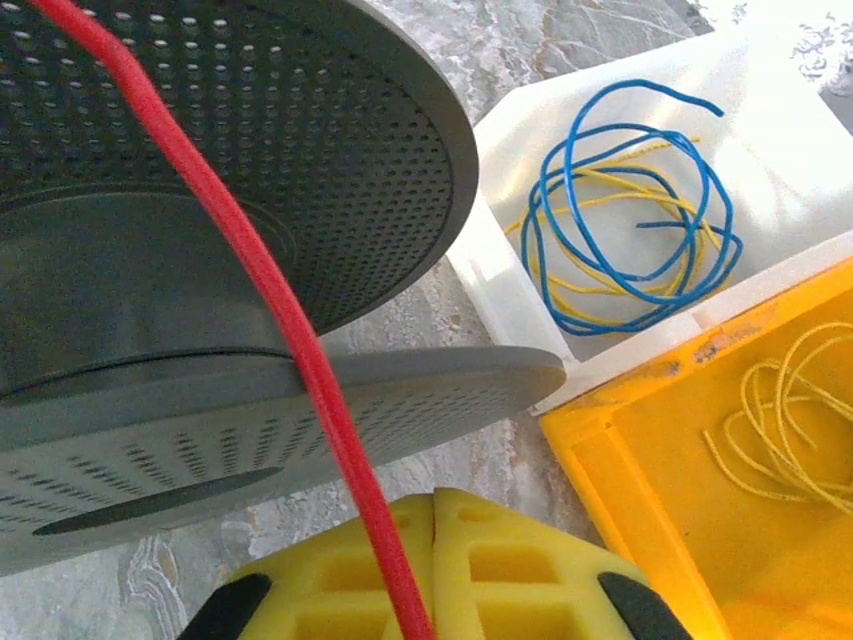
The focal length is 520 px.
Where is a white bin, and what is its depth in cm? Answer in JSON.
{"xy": [780, 152], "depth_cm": 25.7}
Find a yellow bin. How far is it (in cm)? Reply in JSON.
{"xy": [748, 567], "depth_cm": 23.7}
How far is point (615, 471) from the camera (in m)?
0.204
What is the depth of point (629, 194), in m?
0.283
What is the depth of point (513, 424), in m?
0.249
